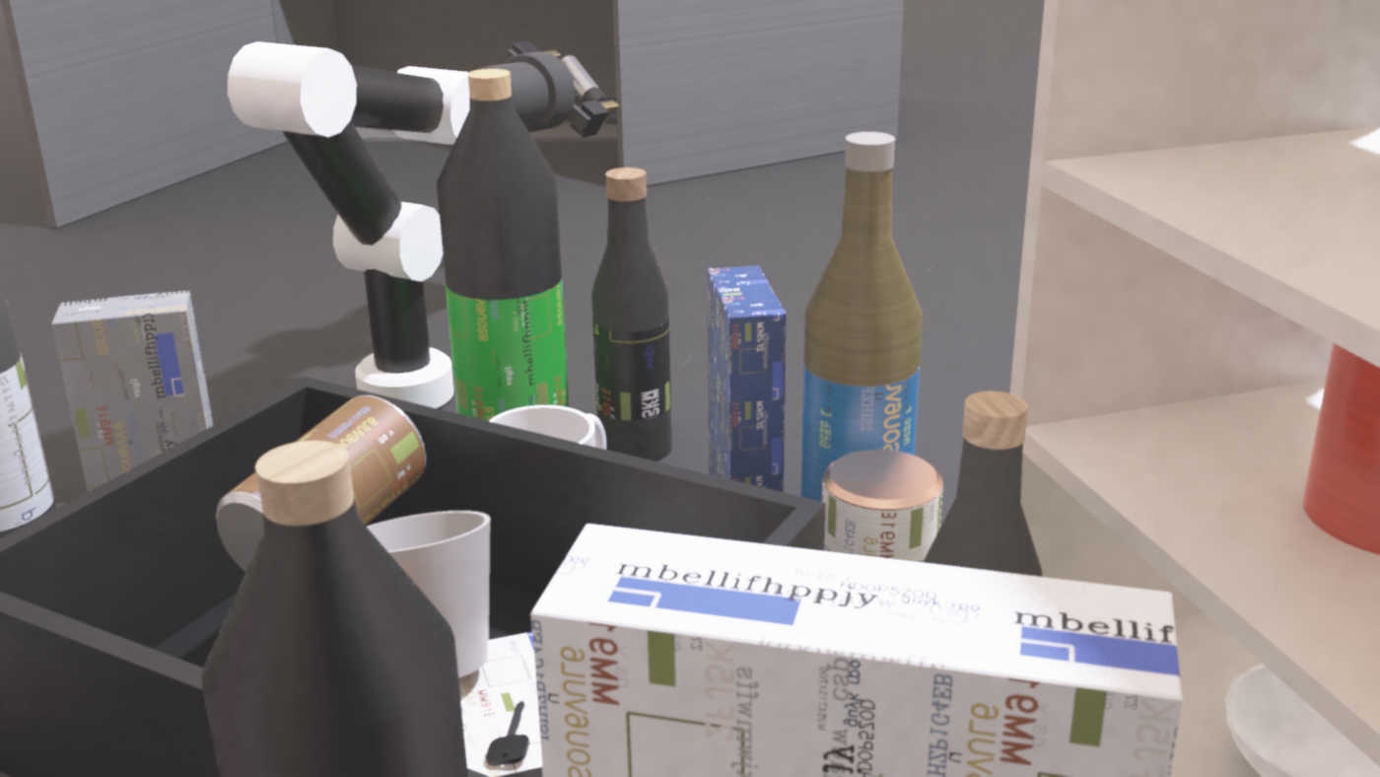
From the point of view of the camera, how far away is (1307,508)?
712 mm

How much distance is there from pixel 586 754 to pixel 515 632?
18.81 inches

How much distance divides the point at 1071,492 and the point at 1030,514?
0.08 metres

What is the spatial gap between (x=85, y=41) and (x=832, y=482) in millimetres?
1246

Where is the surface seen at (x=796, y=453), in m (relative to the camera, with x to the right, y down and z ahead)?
(0.086, 0.052, 1.148)

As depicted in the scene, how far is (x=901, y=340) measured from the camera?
89.8 centimetres

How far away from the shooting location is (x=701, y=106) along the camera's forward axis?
1.82 m

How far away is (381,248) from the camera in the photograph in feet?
3.80

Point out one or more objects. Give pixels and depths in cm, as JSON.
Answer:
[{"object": "box", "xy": [130, 379], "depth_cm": 98.7}, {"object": "bottle", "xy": [861, 328], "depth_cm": 89.0}]

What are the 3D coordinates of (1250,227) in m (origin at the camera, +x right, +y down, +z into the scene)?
(0.252, -0.073, 0.640)

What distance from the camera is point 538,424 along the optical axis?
40.28 inches

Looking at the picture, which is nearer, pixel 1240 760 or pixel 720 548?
pixel 720 548

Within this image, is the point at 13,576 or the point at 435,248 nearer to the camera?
the point at 13,576

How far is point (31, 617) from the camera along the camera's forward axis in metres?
0.73

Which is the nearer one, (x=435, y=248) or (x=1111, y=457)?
(x=1111, y=457)

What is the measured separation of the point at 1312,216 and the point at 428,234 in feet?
2.40

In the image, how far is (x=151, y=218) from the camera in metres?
1.74

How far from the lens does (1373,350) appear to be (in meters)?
0.53
